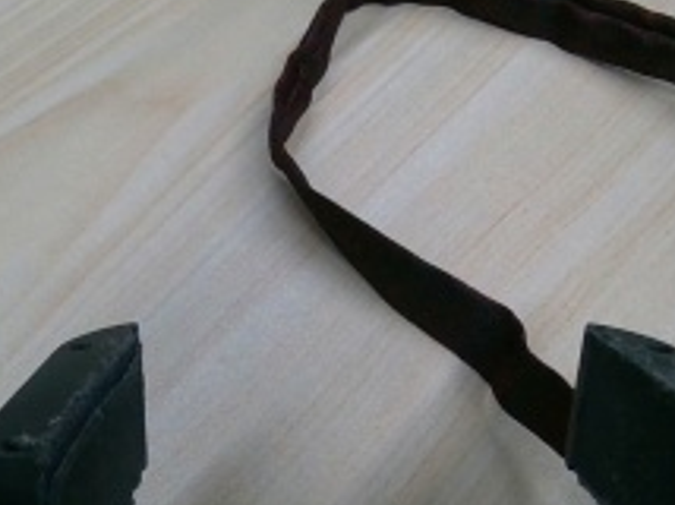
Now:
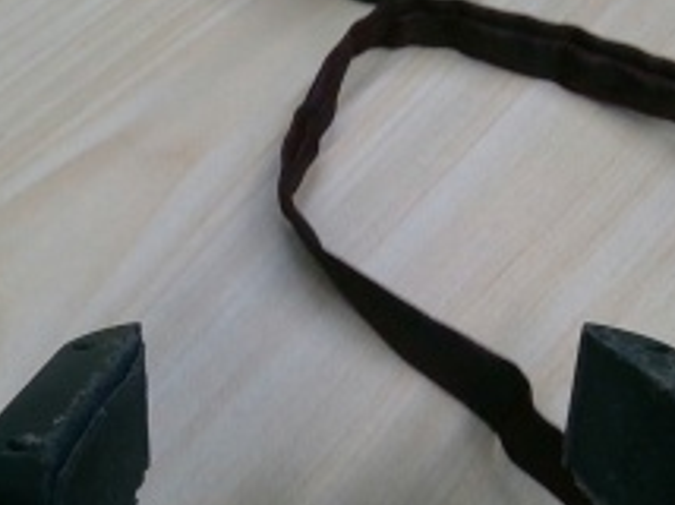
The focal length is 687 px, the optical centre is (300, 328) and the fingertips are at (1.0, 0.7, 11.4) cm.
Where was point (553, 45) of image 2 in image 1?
[550, 2]
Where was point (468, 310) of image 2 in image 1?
[461, 260]
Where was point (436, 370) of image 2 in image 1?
[427, 319]
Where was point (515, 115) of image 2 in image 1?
[510, 72]
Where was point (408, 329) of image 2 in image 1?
[399, 278]
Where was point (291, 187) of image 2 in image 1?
[283, 135]
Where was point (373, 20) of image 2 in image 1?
out of view
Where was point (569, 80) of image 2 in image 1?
[564, 40]
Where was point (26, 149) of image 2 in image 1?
[10, 93]
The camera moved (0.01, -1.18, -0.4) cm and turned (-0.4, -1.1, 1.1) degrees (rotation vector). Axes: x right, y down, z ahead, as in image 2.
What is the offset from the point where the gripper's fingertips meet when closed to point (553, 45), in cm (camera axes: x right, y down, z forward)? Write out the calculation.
Same point in image 1: (550, 2)
Lens distortion: small
Corrected for the turn = (550, 2) rotated by (0.4, 1.1, -1.1) degrees = (559, -11)
Shift in y = -11 - 45 = -56 px
Pixels from centre = -11 - 328 = -339 px
Depth = (focal length · move down - pixels from centre · move ahead) / shift = (687 · (-1.18) - (-339) · (-0.4)) / (-56) = (-810.66 - 135.6) / (-56) = -946.26 / (-56) = 16.9 cm
Right of the camera = (x - centre x) · depth / focal length = (553 - 300) · 16.9 / 687 = 6.2 cm
Down from the camera = (y - centre y) · depth / focal length = (45 - 328) · 16.9 / 687 = -7.0 cm
Offset = (right, down, depth) - fingertips = (6.2, -7.0, 16.9) - (1.0, 0.7, 11.4) = (5.2, -7.7, 5.5) cm
If I closed now, would that point be between the fingertips? no
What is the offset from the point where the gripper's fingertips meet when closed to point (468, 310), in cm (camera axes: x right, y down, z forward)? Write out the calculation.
Same point in image 1: (461, 260)
Lens distortion: small
Corrected for the turn = (461, 260) rotated by (0.4, 1.1, -1.1) degrees = (474, 252)
Shift in y = 252 - 310 = -58 px
Pixels from centre = 252 - 328 = -76 px
Depth = (focal length · move down - pixels from centre · move ahead) / shift = (687 · (-1.18) - (-76) · (-0.4)) / (-58) = (-810.66 - 30.4) / (-58) = -841.06 / (-58) = 14.5 cm
Right of the camera = (x - centre x) · depth / focal length = (468 - 300) · 14.5 / 687 = 3.5 cm
Down from the camera = (y - centre y) · depth / focal length = (310 - 328) · 14.5 / 687 = -0.4 cm
Offset = (right, down, depth) - fingertips = (3.5, -0.4, 14.5) - (1.0, 0.7, 11.4) = (2.5, -1.1, 3.1) cm
If I closed now, would that point be between the fingertips? no
